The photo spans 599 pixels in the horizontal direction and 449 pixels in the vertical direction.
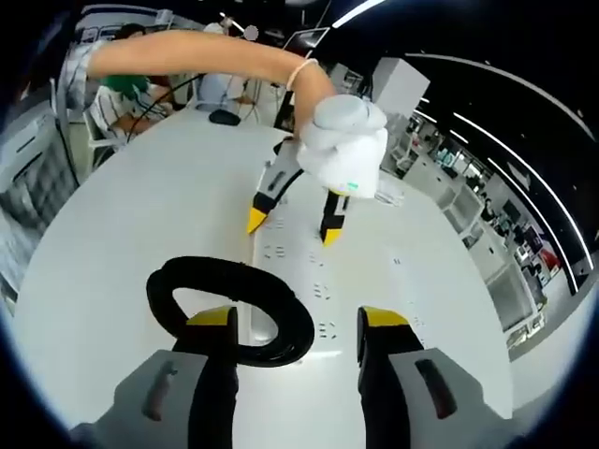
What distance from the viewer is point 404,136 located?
2.978 m

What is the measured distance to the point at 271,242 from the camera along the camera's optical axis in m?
0.242

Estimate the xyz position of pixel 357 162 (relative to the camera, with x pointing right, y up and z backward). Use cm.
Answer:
(4.4, 4.6, -13.8)

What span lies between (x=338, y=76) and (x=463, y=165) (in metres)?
3.916

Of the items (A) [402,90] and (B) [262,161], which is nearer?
(B) [262,161]

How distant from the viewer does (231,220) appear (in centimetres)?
27.6

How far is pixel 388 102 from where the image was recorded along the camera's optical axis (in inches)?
130.21

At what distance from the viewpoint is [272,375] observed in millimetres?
154

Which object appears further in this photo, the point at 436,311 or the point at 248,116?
the point at 248,116

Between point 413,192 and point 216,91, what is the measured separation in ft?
4.580

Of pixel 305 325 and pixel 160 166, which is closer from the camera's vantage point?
pixel 305 325

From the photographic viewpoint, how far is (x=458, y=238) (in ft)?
2.131

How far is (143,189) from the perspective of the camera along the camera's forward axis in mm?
242

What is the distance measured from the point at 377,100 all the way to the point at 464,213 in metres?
3.021

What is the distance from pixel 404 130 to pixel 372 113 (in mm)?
3875

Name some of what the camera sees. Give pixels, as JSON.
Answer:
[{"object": "table", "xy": [112, 243]}, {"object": "strip", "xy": [323, 290]}, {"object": "charger", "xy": [264, 327]}]

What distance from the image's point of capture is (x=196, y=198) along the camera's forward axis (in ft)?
0.906

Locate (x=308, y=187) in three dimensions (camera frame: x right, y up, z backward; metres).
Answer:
(0.022, 0.077, -0.418)
